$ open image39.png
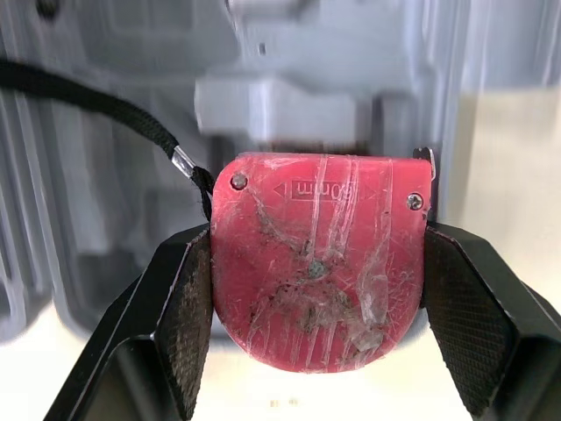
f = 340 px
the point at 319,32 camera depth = 9.1 centimeters
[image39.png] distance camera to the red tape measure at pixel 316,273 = 8.6 centimeters
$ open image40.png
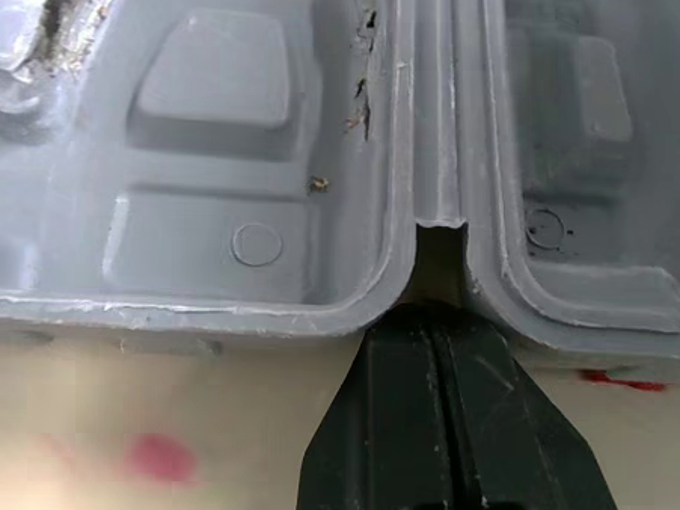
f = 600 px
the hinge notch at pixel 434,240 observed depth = 8.5 centimeters
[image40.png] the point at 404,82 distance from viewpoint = 9.4 centimeters
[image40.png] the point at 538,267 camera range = 8.1 centimeters
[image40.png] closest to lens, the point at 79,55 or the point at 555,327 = The point at 555,327
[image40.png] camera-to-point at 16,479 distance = 8.9 centimeters
